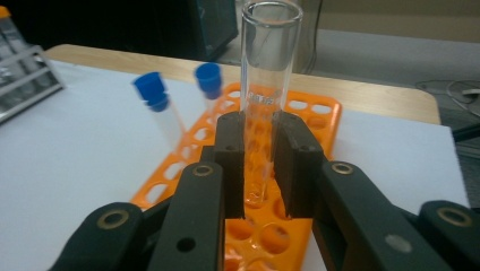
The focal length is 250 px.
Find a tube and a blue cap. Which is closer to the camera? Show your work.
Tube: at (265, 27), depth ≈ 6.2 cm
Blue cap: at (207, 72), depth ≈ 15.0 cm
Depths: 6.2 < 15.0
Closer: tube
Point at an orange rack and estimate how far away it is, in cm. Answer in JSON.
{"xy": [265, 237], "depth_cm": 15.0}
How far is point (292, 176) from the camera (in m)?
0.079
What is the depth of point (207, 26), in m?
1.642
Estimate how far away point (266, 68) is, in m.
0.070
